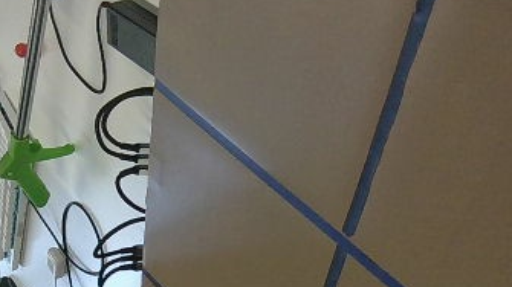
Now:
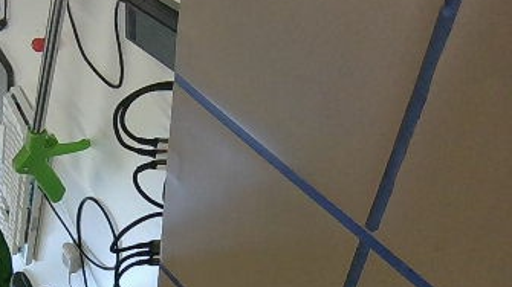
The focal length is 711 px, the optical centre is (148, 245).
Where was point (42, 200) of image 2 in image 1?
[27, 206]
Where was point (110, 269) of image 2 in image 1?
[95, 274]
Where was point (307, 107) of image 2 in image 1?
[285, 112]
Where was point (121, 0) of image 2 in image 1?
[103, 6]
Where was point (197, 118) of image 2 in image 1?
[177, 123]
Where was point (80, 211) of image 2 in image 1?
[65, 216]
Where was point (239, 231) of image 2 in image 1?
[219, 236]
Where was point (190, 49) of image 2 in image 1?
[169, 54]
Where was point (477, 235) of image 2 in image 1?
[451, 240]
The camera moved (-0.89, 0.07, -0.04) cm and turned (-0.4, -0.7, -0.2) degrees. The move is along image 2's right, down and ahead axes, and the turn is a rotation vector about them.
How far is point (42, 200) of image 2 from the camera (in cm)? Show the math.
Same point in image 1: (27, 206)
Lens distortion: small
Corrected for the turn = (27, 206) rotated by (0.4, 0.7, 0.2) degrees = (36, 201)
Shift in x = 36 - 42 = -6 px, too small to triangulate
Depth by eye ≈ 132.5 cm
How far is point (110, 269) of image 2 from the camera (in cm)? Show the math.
Same point in image 1: (95, 274)
Lens distortion: small
Corrected for the turn = (95, 274) rotated by (0.4, 0.7, 0.2) degrees = (104, 269)
Shift in x = 104 - 110 = -6 px, too small to triangulate
Depth by eye ≈ 113.6 cm
